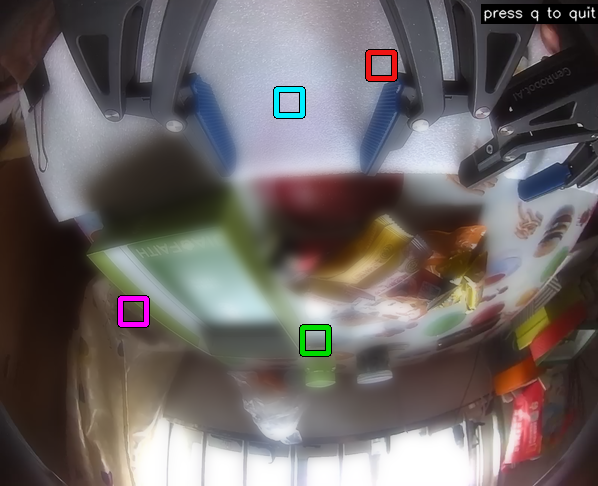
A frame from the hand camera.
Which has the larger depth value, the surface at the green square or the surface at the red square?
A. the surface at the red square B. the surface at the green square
B
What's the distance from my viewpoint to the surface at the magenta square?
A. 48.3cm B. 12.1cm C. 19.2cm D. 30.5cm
A
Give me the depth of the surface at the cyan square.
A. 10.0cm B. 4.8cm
A
